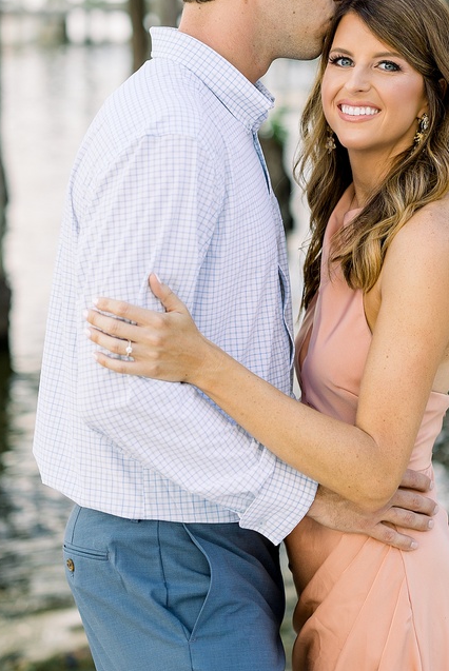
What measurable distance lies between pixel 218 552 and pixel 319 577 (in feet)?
1.22

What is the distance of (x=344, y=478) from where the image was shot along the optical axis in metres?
2.17

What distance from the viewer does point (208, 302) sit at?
2143 mm

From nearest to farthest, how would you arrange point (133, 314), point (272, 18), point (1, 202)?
1. point (133, 314)
2. point (272, 18)
3. point (1, 202)

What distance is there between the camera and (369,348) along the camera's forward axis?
235 centimetres

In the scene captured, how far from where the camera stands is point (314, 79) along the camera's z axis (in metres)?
2.75

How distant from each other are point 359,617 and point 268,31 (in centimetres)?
123

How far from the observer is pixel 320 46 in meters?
2.52

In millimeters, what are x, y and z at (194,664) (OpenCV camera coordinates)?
(-53, 587, 2088)

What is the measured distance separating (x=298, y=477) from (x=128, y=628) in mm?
416

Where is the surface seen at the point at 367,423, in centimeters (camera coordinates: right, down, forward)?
(28, 17, 222)

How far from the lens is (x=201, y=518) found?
7.01 feet

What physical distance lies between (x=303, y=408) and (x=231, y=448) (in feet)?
0.51

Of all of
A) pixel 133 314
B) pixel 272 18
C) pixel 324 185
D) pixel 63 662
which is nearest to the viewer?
pixel 133 314

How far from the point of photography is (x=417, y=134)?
8.24ft

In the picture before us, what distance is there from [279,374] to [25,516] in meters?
6.00

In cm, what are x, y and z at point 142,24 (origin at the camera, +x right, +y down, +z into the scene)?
(-154, -583, 2121)

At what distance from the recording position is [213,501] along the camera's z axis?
2118 millimetres

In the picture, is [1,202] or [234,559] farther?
[1,202]

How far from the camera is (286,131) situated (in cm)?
1572

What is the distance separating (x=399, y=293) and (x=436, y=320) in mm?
90

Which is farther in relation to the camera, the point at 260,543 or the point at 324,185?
the point at 324,185
